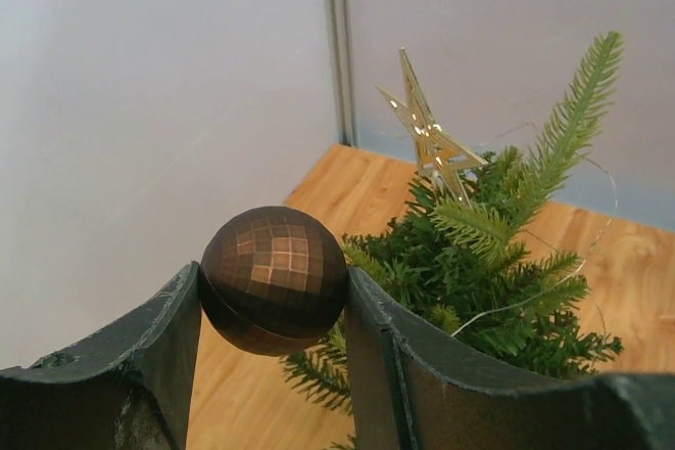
Input: Planning a pinch grasp: is the dark brown ball narrower than the 2 centimetres finger gap?
Output: No.
